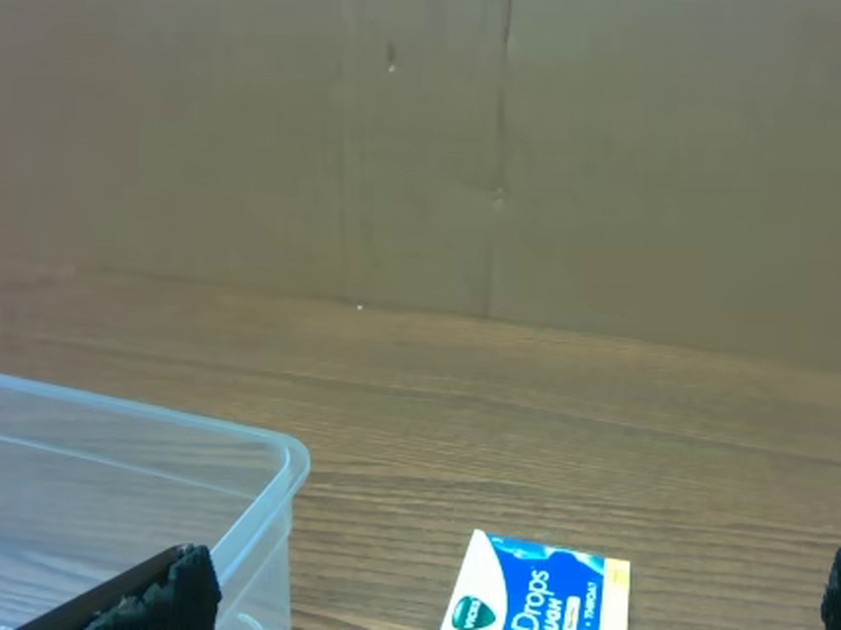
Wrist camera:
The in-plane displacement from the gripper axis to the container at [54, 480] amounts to 22.7 cm left and 11.9 cm down.
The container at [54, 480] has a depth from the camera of 31.4 cm.
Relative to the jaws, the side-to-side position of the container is 22.7 cm left.
